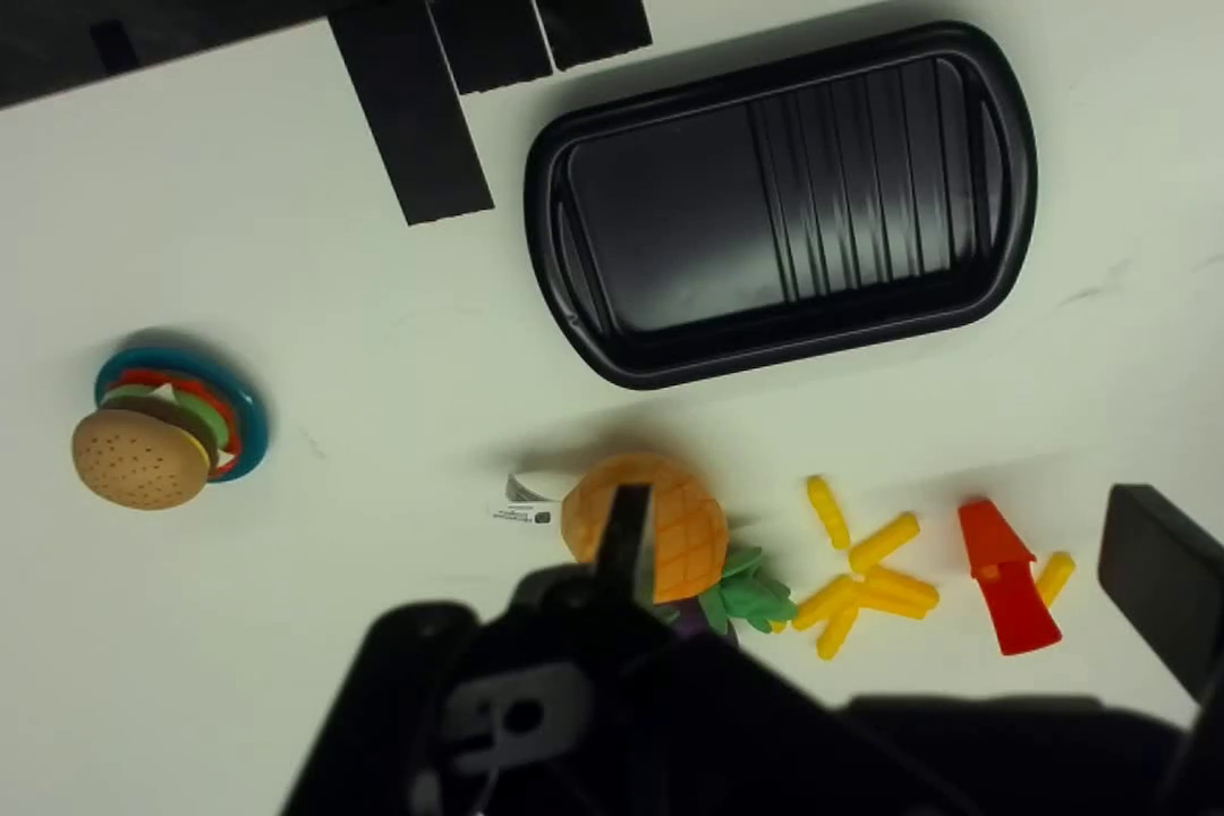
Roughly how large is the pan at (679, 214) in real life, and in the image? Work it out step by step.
True size ≈ 25.7 cm
Edges: (536, 274), (1034, 153)
Size in the image = √((1034 − 536)² + (274 − 153)²) = 512 px
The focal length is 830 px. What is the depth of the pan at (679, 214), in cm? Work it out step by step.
Depth = focal length × true size ÷ size in the image = 830 × 25.7 ÷ 512 = 41.7 cm
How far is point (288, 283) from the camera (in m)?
0.47
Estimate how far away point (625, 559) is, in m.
0.13
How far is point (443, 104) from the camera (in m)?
0.42
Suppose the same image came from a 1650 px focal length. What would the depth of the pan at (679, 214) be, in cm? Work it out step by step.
Depth = focal length × true size ÷ size in the image = 1650 × 25.7 ÷ 512 = 82.8 cm
